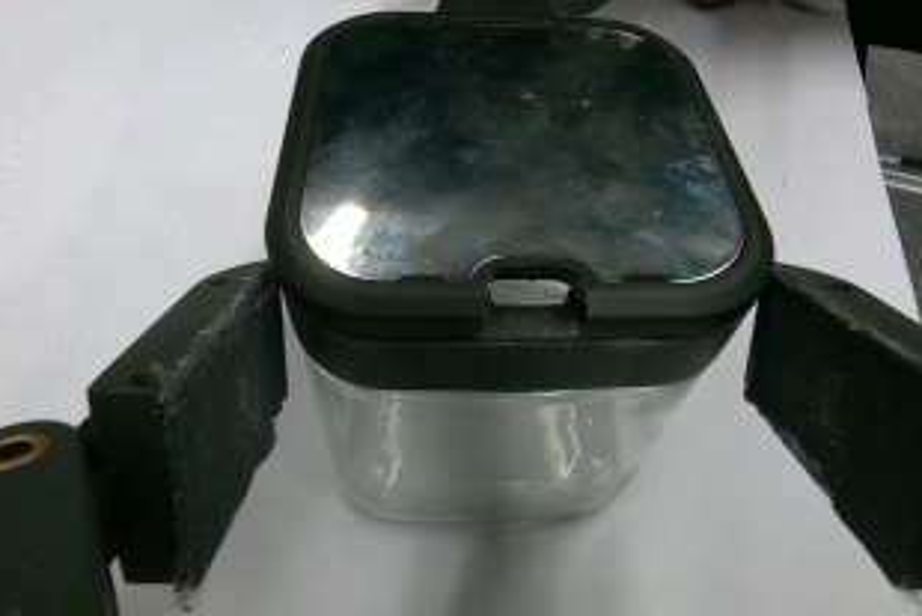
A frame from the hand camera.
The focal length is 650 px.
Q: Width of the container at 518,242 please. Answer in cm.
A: Probably around 5.9 cm.
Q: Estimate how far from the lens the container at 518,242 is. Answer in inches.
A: Around 3.0 in.
